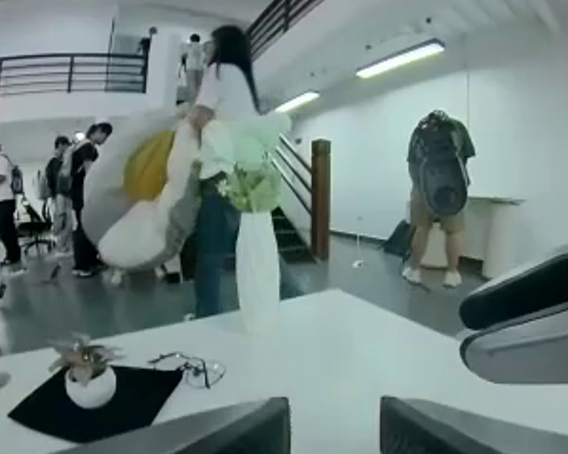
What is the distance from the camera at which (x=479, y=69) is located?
2.422 metres

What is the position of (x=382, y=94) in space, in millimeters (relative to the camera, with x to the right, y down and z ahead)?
(1269, -1812, 3550)

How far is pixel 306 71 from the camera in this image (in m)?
3.803

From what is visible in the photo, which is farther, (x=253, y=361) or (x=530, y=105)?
(x=530, y=105)

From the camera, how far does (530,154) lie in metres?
2.062

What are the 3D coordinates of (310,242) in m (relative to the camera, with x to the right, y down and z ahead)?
(0.285, 0.163, 3.092)

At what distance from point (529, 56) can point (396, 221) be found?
2.395 m

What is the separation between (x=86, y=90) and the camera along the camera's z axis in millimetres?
4701

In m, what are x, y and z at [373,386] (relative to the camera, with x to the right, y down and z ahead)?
(0.111, 0.206, 0.324)

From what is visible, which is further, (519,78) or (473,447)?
(519,78)

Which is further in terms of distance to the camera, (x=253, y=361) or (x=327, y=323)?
(x=327, y=323)

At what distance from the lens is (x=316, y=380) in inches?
13.70

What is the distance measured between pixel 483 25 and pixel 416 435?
3681 mm

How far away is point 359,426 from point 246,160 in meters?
0.354

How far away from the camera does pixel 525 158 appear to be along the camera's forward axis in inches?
83.34

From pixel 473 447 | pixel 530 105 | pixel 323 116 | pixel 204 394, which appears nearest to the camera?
pixel 473 447

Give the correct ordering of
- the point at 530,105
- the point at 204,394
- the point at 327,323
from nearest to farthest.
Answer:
the point at 204,394, the point at 327,323, the point at 530,105

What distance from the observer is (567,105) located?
1.717 metres

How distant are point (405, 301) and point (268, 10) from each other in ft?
14.625

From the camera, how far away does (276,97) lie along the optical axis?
15.730ft

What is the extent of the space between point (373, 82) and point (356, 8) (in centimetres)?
143.4

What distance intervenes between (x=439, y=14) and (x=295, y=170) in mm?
2321

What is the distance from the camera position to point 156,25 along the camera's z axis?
5.135 m
